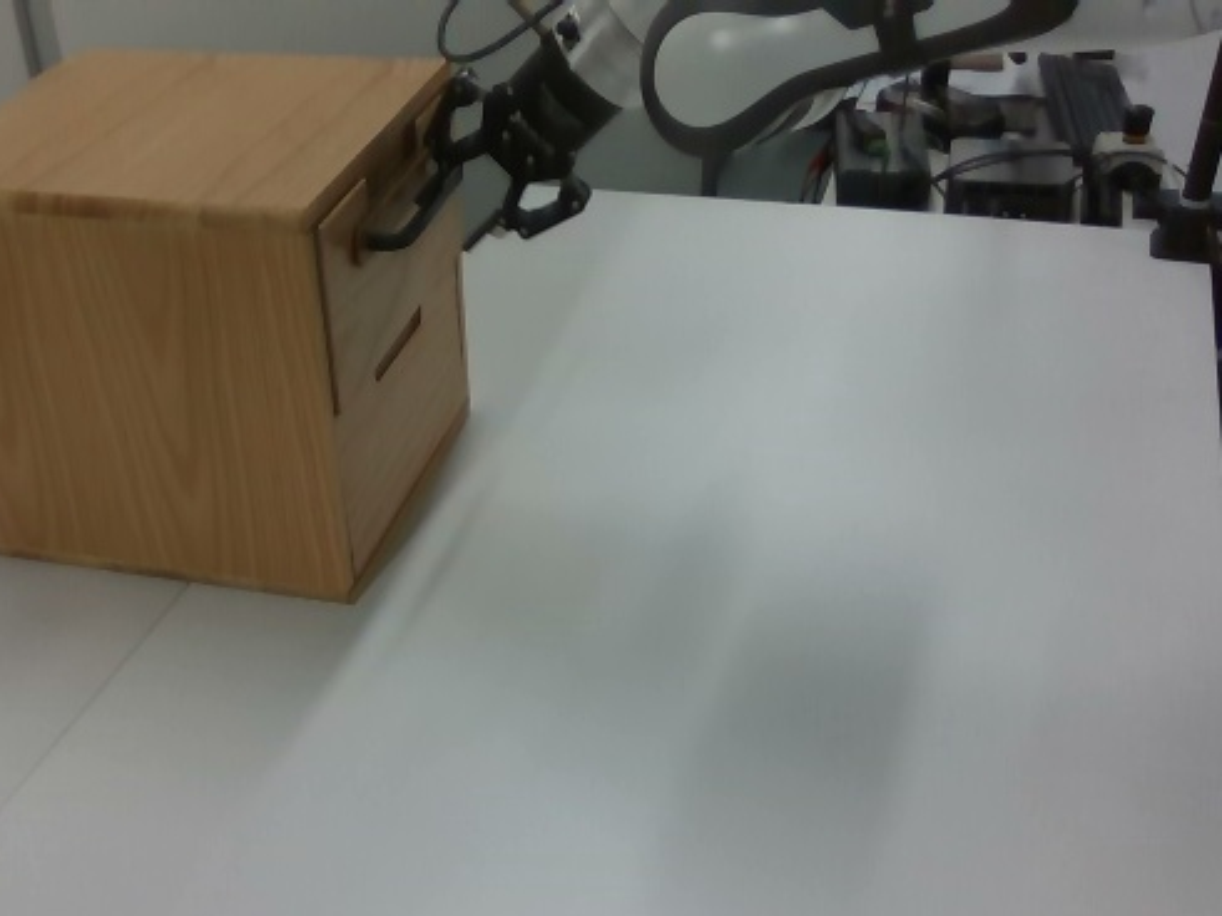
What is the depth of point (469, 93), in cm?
113.5
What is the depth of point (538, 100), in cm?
109.0
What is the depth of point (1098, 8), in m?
0.855
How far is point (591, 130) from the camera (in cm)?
110.4
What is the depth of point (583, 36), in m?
1.048
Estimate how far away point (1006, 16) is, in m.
0.855
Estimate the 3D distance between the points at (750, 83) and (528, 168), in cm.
25.4
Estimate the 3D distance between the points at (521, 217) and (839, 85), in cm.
32.7
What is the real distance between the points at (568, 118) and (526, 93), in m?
0.036
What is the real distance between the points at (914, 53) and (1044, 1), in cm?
7.2
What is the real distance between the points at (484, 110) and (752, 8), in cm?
27.1
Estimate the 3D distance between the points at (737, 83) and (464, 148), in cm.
28.3
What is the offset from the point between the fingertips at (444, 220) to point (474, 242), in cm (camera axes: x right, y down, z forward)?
2.4, 2.0, -0.8
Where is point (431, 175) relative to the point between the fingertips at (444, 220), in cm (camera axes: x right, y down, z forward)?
-1.0, -2.8, -2.9
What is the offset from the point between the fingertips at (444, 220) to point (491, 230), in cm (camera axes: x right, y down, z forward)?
3.7, 1.2, -1.5
